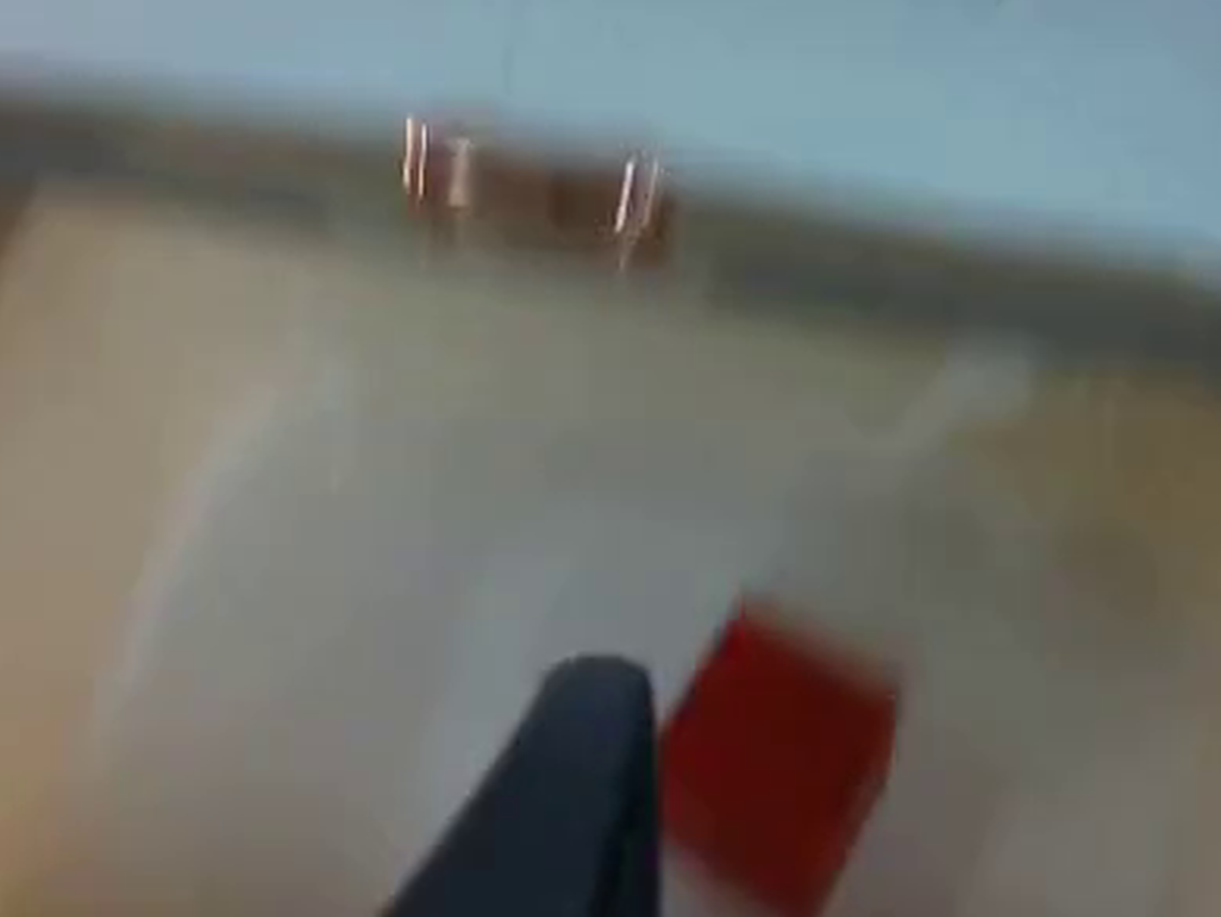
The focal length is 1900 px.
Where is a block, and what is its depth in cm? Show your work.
Position in the image: (777, 762)
Edges: (711, 880), (829, 652)
Size in the image = sqrt((829 - 711)^2 + (880 - 652)^2) = 257 px
Real size: about 6.6 cm
Distance = focal length * real size / size in the image = 1900 * 6.6 / 257 = 48.8 cm
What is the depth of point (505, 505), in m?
0.574
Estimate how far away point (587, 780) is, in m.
0.096
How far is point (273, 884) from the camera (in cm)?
50.9
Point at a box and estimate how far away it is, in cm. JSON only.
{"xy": [621, 502], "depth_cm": 57.4}
